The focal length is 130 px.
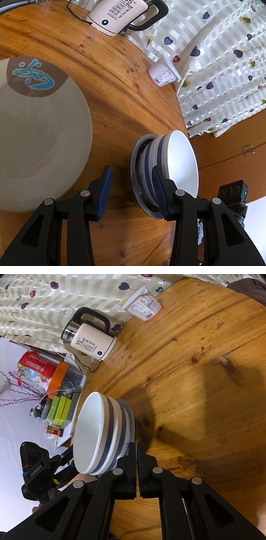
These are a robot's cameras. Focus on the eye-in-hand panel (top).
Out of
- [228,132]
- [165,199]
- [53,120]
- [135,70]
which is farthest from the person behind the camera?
[228,132]

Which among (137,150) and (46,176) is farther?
(137,150)

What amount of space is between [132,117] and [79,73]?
128 millimetres

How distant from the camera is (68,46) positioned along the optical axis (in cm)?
18.2

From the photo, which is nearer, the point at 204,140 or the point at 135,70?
the point at 135,70

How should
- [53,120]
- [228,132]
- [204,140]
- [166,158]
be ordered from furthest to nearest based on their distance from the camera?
[204,140], [228,132], [166,158], [53,120]

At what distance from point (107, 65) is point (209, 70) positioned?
62.6cm

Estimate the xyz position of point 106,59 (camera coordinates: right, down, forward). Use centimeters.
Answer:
(-6.1, -17.5, 25.9)

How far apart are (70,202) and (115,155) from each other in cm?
11.7

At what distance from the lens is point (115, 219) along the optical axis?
0.134 metres

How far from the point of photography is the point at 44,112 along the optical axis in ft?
0.322

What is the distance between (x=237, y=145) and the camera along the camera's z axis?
0.766m

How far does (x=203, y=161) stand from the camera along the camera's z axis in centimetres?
95.4

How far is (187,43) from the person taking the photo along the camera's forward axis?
1.623 feet

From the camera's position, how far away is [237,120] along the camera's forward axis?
0.780 metres

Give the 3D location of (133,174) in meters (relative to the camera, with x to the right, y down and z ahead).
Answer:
(0.001, 0.046, 0.133)

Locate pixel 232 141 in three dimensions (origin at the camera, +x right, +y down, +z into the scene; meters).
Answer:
(0.835, 0.066, 0.817)

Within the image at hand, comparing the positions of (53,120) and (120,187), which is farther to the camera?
(120,187)

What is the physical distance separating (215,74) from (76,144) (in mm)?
784

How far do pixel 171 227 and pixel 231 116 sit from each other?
976mm

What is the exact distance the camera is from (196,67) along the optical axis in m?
0.520

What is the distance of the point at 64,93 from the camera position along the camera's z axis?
11.6 cm

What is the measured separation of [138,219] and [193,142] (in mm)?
1072
